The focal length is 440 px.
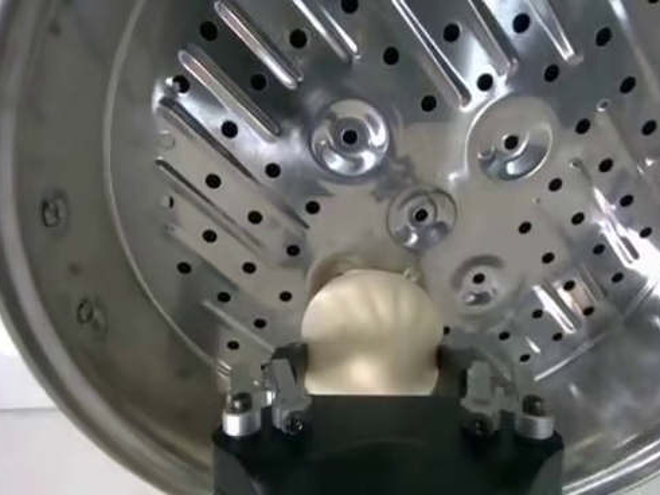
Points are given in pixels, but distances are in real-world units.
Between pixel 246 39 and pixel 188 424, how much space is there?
17.2cm

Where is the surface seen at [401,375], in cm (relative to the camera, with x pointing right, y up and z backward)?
(3.7, -6.6, -22.3)

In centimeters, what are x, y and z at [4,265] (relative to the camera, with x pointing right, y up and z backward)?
(-9.8, -0.6, -13.7)

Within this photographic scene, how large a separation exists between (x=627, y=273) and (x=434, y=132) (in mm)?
138

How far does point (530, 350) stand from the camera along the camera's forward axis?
0.848 ft

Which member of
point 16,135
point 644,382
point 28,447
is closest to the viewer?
point 16,135

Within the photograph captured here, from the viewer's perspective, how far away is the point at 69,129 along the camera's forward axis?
15.3 cm

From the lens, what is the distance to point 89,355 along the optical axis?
0.578 feet

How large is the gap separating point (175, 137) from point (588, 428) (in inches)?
9.74

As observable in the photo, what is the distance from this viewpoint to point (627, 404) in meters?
0.218

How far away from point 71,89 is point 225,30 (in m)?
0.058

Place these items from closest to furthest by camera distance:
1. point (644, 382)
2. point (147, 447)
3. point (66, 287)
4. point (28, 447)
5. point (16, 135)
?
point (16, 135) → point (66, 287) → point (147, 447) → point (644, 382) → point (28, 447)

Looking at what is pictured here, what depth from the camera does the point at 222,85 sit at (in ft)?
0.584

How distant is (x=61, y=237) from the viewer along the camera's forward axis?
16.1cm

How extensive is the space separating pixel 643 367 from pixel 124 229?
0.876 feet

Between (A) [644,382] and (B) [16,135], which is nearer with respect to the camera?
(B) [16,135]

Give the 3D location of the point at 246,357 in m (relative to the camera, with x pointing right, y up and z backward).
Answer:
(-0.047, -0.063, -0.254)

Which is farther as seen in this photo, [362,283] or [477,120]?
[362,283]

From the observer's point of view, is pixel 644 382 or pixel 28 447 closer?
pixel 644 382

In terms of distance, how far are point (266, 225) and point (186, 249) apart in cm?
4.1

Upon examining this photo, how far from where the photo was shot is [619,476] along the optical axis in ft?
0.675

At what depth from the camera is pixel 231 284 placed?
22.8cm

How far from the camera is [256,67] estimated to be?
0.176 m
